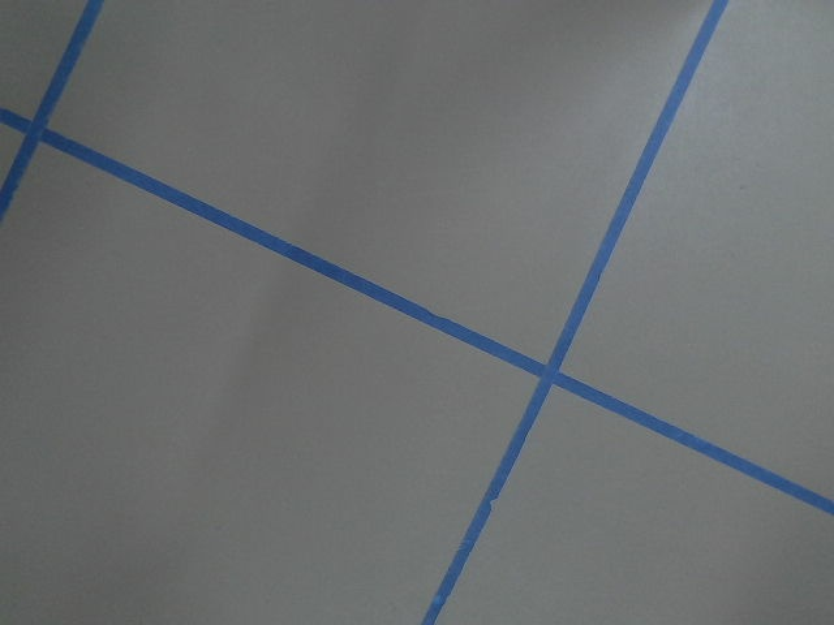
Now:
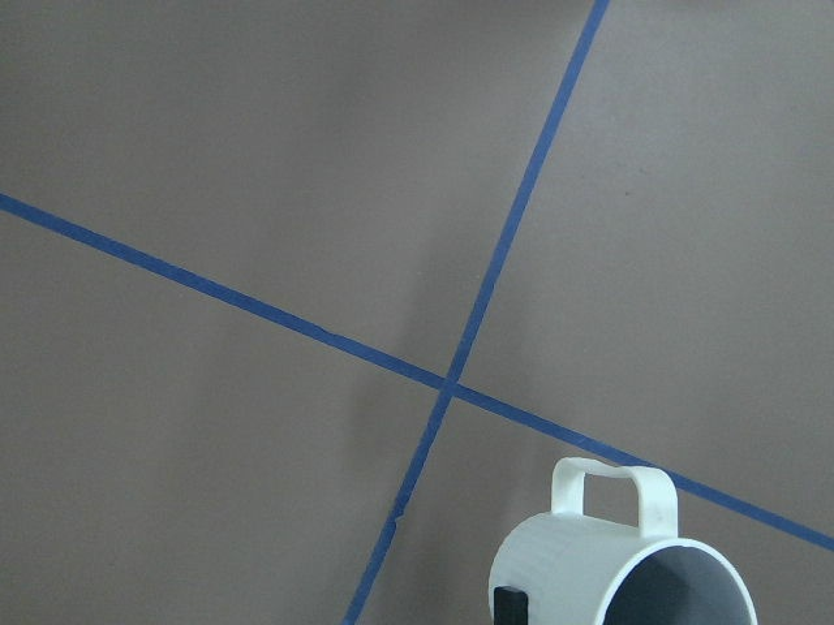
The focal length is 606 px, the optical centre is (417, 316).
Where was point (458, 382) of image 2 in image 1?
[559, 370]
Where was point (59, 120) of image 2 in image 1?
[186, 96]
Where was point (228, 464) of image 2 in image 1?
[332, 437]
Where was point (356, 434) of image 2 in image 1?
[456, 415]
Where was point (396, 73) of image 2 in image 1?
[513, 57]
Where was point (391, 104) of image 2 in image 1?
[507, 89]
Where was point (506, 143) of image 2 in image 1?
[620, 132]
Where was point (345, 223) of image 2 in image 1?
[456, 207]
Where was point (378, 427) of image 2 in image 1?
[477, 410]
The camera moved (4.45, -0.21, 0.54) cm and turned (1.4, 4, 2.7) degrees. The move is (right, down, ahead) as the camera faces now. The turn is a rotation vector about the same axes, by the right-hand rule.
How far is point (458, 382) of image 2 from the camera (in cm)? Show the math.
In image 1: (559, 370)
Lens distortion: small
Without the rotation = (559, 370) rotated by (-1.4, -4, -2.7) degrees = (518, 378)
Disparity in x = 518 - 458 = 60 px
Pixels from centre = 518 - 417 = 101 px
Depth = (focal length * move right - pixels from centre * move ahead) / disparity = (606 * 4.45 - 101 * 0.54) / 60 = (2696.7 - 54.54) / 60 = 2642.16 / 60 = 44.0 cm
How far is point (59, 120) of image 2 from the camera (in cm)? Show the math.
In image 1: (186, 96)
Lens distortion: small
Without the rotation = (186, 96) rotated by (-1.4, -4, -2.7) degrees = (128, 119)
Disparity in x = 128 - 59 = 69 px
Pixels from centre = 128 - 417 = -289 px
Depth = (focal length * move right - pixels from centre * move ahead) / disparity = (606 * 4.45 - (-289) * 0.54) / 69 = (2696.7 - (-156.06)) / 69 = 2852.76 / 69 = 41.3 cm
